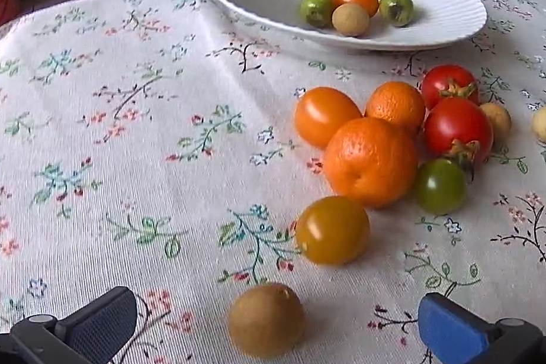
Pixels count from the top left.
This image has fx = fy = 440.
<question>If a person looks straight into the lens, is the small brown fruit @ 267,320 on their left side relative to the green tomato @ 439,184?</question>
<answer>No.</answer>
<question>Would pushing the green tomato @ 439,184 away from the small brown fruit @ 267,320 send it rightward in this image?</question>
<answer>Yes.</answer>
